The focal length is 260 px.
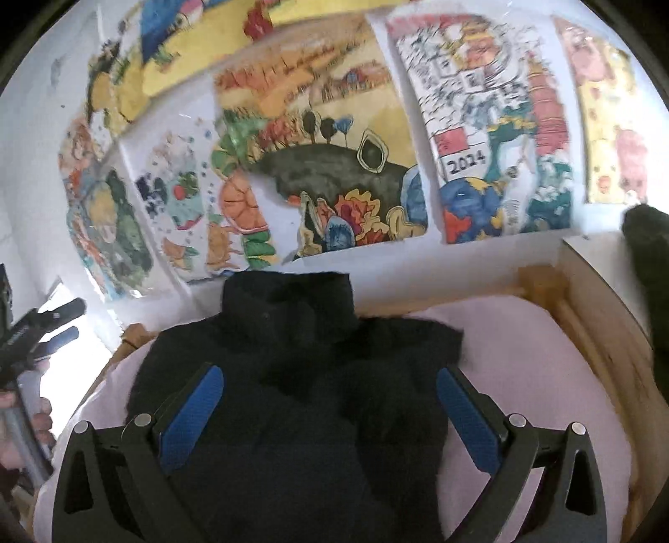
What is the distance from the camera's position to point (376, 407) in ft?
0.825

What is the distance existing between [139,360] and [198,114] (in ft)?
1.634

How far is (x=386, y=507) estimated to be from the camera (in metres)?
0.169

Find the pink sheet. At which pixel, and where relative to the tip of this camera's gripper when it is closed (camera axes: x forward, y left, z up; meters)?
[523, 355], offset (0.087, -0.211, -0.035)

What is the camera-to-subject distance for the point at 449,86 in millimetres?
235

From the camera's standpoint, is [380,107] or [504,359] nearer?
[504,359]

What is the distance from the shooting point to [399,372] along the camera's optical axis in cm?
26.7

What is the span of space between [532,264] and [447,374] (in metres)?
0.406

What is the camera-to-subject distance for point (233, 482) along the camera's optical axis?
0.200m

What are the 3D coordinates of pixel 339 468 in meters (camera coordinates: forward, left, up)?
(0.207, -0.009, -0.175)

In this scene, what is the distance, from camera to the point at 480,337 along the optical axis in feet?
0.887

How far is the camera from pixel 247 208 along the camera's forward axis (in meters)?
0.401

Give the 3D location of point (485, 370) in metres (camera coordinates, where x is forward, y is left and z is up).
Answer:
(0.234, -0.170, -0.088)

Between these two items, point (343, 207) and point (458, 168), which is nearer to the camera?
point (458, 168)

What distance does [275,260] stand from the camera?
1.478 feet

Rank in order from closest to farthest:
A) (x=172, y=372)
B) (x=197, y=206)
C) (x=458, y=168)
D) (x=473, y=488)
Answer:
(x=473, y=488), (x=458, y=168), (x=172, y=372), (x=197, y=206)

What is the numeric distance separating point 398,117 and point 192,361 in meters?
0.483

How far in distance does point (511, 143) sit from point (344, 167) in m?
0.259
